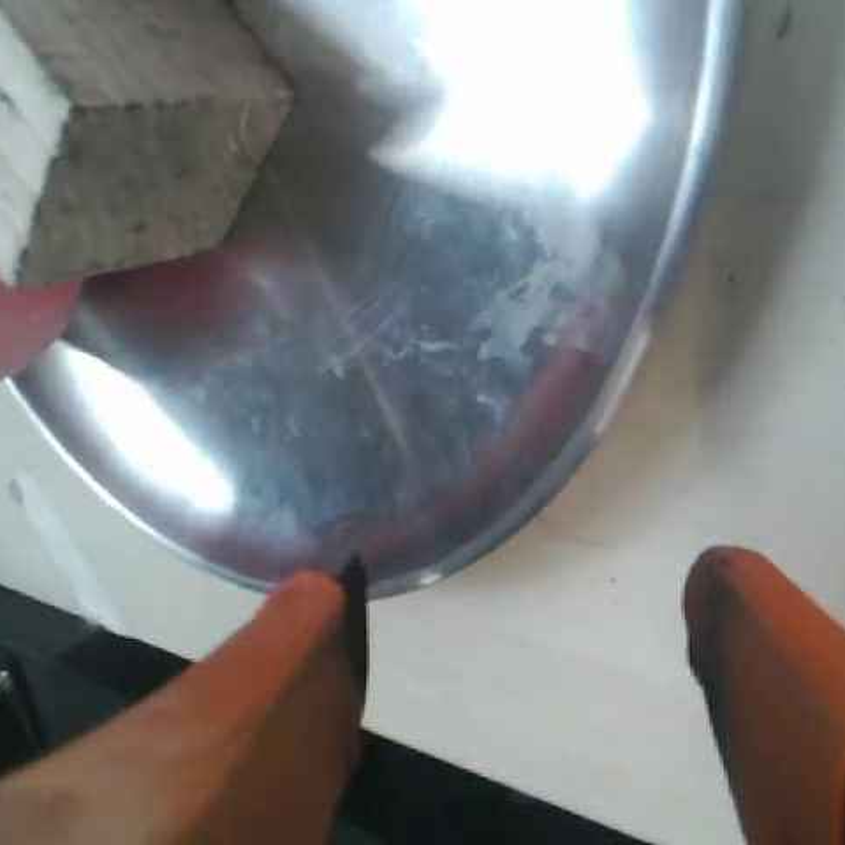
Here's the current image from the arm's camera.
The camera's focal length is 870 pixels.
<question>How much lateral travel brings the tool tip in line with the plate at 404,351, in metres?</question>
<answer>Left 0.028m.</answer>
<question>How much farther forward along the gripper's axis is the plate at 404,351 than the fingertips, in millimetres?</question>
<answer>69mm.</answer>
